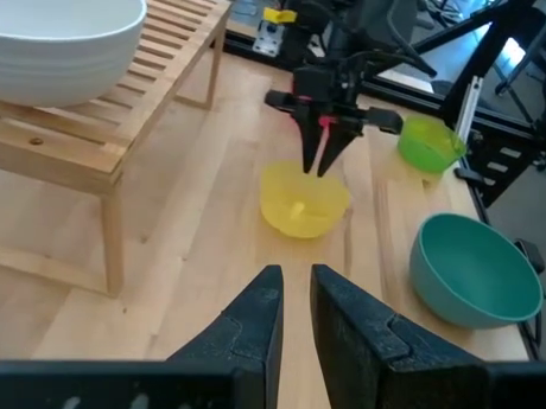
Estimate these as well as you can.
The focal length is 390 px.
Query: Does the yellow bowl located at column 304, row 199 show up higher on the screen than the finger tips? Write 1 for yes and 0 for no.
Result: 1.
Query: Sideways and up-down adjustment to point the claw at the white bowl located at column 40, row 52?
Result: Translate 14.3 cm to the left and 7.0 cm up.
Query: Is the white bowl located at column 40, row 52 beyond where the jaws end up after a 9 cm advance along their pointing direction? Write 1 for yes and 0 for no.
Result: 1
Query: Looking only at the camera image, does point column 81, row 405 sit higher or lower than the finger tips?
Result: Point column 81, row 405 is lower in the camera image.
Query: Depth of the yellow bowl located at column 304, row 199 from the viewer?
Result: 53.7 cm from the camera.
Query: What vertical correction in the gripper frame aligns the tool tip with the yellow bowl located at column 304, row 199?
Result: The TCP, moving up or down in the gripper's own frame to center on the yellow bowl located at column 304, row 199, needs to go 10.5 cm down.
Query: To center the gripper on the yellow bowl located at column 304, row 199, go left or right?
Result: Right, no doubt.
